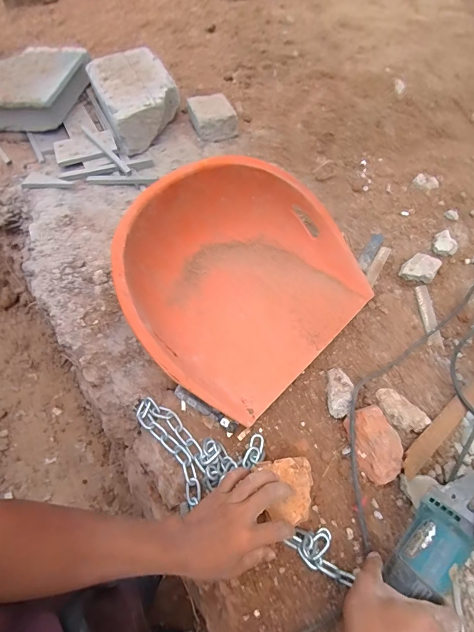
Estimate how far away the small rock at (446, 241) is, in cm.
73.6
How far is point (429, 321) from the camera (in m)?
0.687
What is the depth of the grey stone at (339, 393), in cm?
59.2
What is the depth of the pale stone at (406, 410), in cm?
57.1
